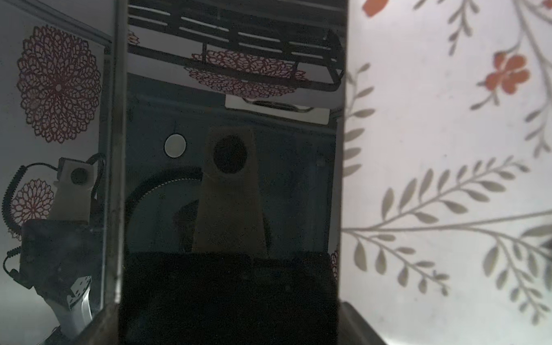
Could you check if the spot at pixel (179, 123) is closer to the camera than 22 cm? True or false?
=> true
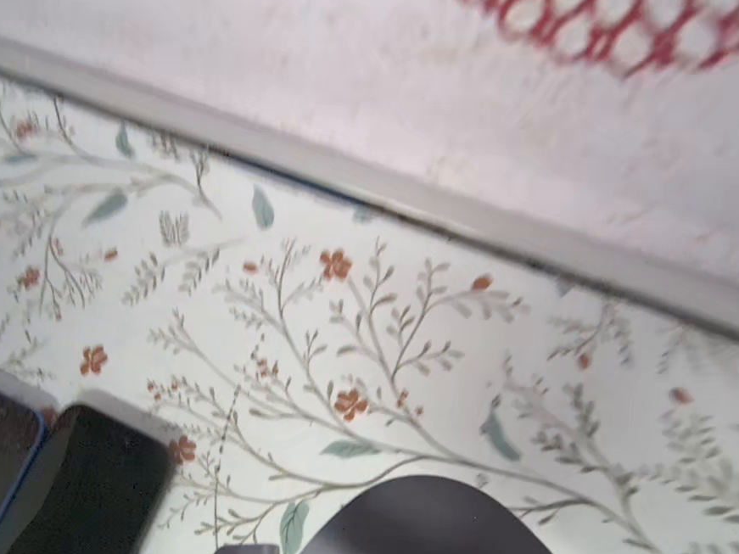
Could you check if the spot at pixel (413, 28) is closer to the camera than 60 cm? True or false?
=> true
